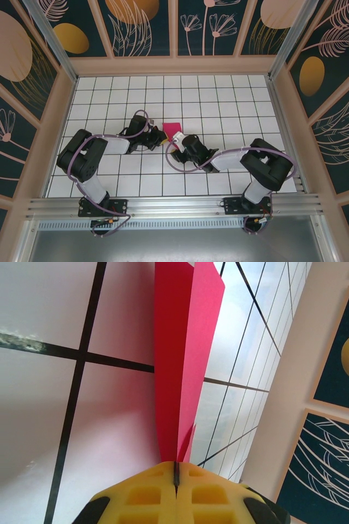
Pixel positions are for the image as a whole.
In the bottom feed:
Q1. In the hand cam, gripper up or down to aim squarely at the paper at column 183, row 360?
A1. Up.

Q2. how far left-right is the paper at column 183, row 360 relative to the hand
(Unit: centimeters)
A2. Right 0.3 centimetres.

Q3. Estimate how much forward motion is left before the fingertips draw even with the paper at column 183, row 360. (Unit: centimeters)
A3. 4.0 centimetres.

